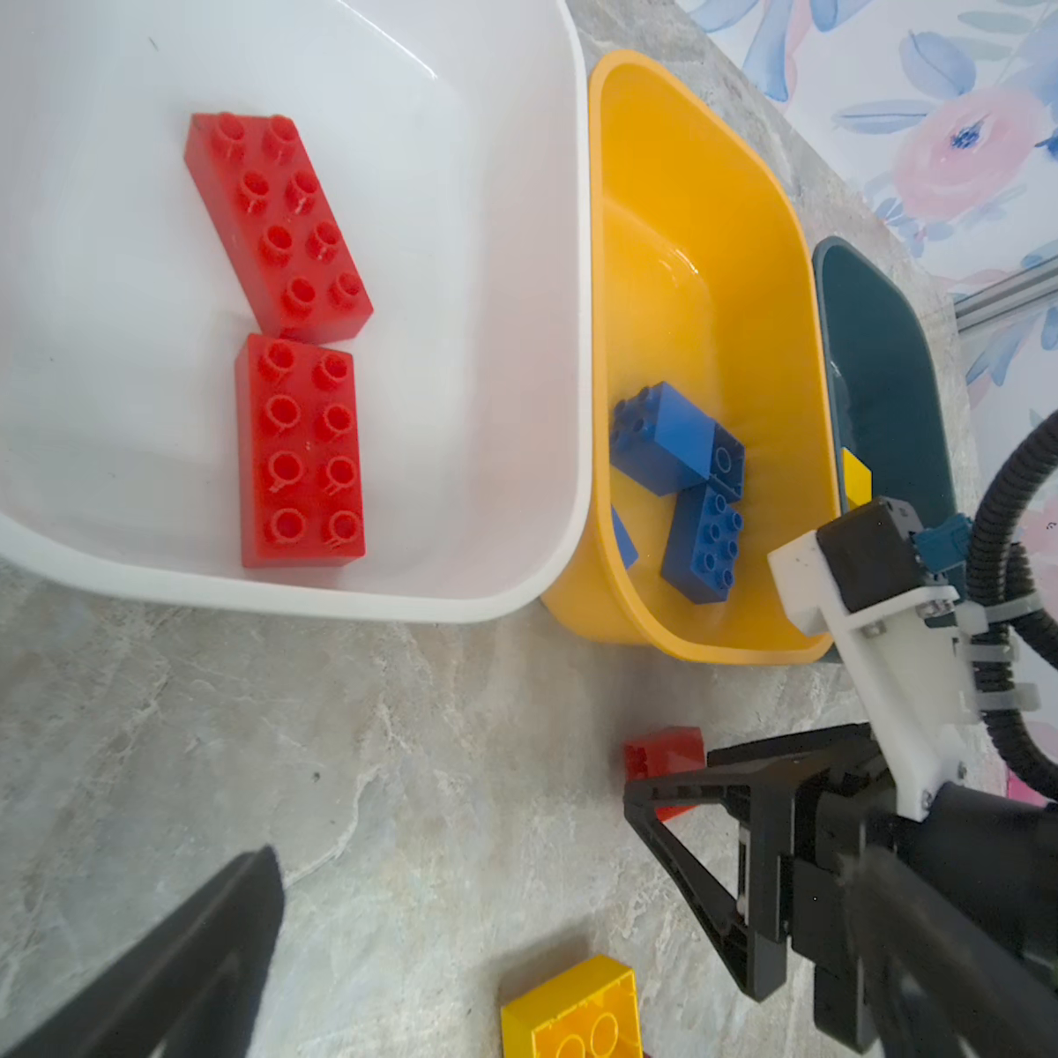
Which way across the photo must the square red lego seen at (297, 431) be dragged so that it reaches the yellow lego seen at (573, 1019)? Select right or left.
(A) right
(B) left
(A)
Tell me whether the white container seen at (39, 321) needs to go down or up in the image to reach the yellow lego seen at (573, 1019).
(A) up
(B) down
(B)
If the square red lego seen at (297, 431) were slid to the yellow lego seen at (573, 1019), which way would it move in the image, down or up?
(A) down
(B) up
(A)
